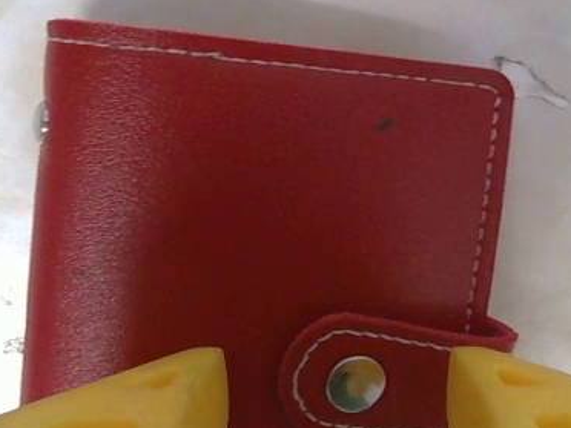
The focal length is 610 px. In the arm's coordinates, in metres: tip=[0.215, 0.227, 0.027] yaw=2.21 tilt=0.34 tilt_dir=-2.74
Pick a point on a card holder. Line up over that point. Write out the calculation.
Card holder: pixel (258, 220)
Going straight down, the gripper lands at: (338, 376)
Offset right in the image ≈ -0.012 m
Offset up in the image ≈ 0.025 m
Image right, in the arm's axes = (cos(yaw), sin(yaw)) = (cos(2.21), sin(2.21)) = (-0.597, 0.803)
Image up, in the arm's axes = (-sin(yaw), cos(yaw)) = (-0.803, -0.597)
Move = offset right * image right + offset up * image up = -0.012 * (-0.597, 0.803) + 0.025 * (-0.803, -0.597) = (-0.013, -0.025) m
New position = tip + move = (0.215, 0.227) + (-0.013, -0.025) = (0.202, 0.202) m
Length of the move = sqrt((-0.013)^2 + (-0.025)^2) = 0.028 m
Lined up to begin with (within 0.02 m)? 0.028 >= 0.02, so no
